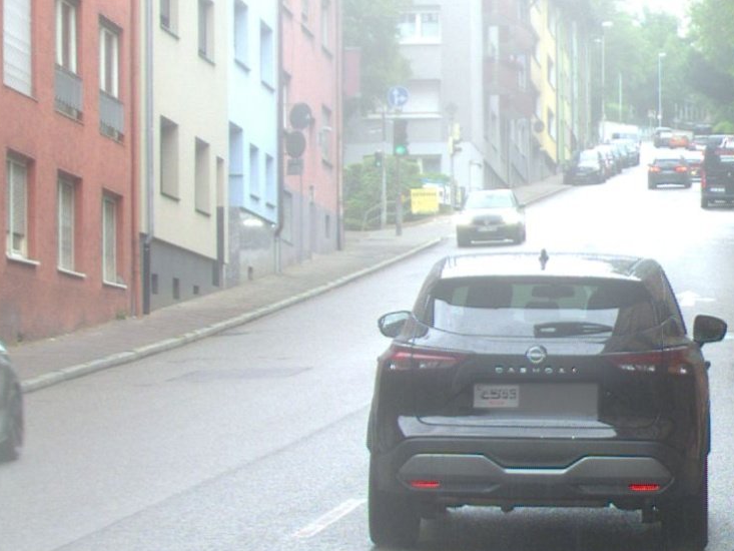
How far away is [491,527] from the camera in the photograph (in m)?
17.4

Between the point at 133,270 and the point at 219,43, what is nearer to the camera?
the point at 133,270

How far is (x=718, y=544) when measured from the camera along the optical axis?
693 inches

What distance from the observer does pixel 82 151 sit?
1985 inches

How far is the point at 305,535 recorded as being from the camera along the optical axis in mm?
19312

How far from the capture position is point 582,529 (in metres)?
17.4

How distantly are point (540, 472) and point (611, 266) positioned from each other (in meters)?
1.22

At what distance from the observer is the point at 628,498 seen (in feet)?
56.7

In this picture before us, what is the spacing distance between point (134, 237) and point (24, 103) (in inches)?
342

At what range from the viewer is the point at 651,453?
17.3m

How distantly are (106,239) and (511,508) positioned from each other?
117ft

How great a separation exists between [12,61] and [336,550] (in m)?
28.6

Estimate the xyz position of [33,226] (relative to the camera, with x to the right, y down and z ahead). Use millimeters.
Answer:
(-4548, -658, 47026)

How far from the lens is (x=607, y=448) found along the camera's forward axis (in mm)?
17271

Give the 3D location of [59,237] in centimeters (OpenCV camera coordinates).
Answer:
(-439, -52, 4925)

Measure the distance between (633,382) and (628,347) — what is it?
0.58 ft

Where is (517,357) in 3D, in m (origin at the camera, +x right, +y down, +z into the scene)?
(0.76, 0.41, 17.33)

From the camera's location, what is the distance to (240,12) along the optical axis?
64954 mm

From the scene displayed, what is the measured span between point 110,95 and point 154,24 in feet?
13.0

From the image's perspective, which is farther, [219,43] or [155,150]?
[219,43]
